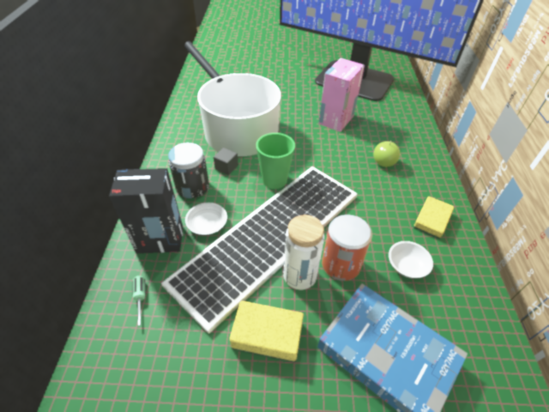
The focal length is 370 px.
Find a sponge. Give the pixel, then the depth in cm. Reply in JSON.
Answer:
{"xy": [267, 331], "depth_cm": 58.1}

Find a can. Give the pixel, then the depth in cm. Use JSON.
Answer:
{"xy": [346, 247], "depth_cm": 60.7}

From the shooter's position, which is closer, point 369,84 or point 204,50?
point 369,84

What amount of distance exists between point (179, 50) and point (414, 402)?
5.591ft

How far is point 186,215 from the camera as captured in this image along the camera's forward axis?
2.498ft

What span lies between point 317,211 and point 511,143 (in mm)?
471

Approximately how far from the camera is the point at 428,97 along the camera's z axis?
1318 mm

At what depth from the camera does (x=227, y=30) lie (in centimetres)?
140.5

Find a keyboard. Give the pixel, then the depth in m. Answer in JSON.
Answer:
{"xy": [252, 249], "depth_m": 0.710}

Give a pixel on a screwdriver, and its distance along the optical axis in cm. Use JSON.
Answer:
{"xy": [139, 293], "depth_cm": 64.1}

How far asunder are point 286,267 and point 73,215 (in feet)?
1.894

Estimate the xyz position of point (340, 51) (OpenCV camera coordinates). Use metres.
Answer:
(0.236, -0.547, 1.303)

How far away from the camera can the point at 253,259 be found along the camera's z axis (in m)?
0.695

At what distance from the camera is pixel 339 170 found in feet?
2.919

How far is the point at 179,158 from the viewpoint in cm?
75.4

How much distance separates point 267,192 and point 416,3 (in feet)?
2.071

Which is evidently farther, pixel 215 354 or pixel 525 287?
pixel 525 287

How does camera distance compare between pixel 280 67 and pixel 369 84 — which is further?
pixel 280 67

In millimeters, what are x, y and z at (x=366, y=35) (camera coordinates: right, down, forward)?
(266, -490, 1056)

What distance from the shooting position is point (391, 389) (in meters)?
0.530

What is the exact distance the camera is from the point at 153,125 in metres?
1.419
